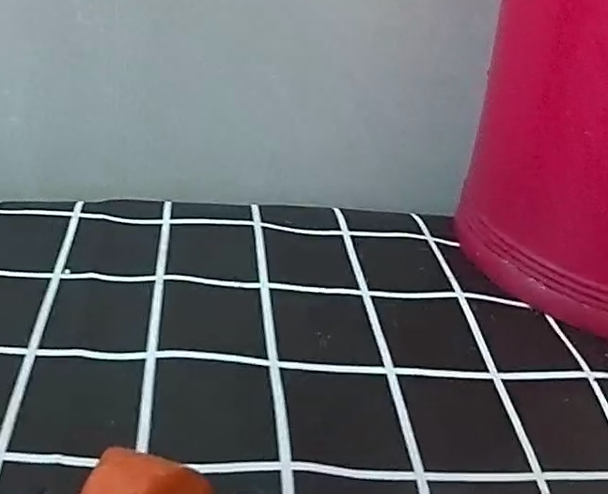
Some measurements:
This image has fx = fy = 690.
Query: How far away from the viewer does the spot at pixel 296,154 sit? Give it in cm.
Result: about 35.0cm
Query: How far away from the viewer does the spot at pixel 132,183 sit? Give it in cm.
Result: about 34.3cm
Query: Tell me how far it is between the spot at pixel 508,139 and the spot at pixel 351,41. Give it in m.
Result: about 0.092m
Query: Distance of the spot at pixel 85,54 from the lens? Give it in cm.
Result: about 31.3cm
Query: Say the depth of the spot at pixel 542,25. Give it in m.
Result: about 0.259m
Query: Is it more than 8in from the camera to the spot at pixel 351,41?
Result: yes
